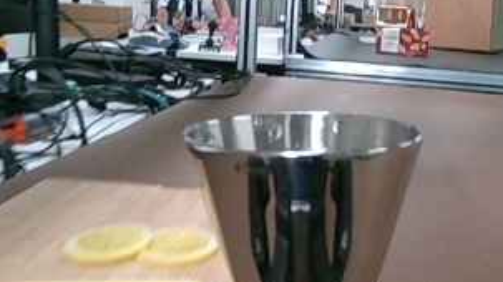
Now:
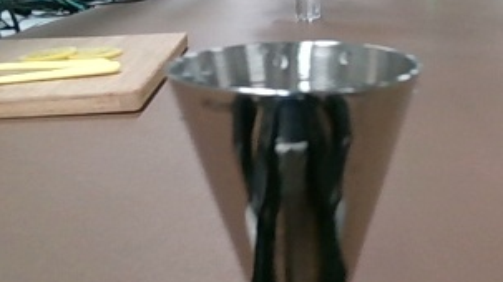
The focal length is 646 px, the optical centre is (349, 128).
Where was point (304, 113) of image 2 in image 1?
moved
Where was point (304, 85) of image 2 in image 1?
moved
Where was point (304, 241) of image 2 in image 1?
moved
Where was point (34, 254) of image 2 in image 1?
out of view
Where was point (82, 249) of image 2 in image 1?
out of view
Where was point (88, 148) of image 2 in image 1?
out of view
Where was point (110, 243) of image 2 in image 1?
out of view
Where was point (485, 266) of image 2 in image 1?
out of view
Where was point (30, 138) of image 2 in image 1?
out of view
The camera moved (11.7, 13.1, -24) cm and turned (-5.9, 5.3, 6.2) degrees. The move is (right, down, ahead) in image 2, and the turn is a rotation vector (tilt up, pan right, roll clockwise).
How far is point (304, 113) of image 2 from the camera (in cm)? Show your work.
In image 1: it moved, so can't triangulate
Depth by eye ≈ 11.5 cm
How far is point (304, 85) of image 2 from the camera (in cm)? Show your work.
In image 1: it moved, so can't triangulate
Depth by eye ≈ 15.2 cm
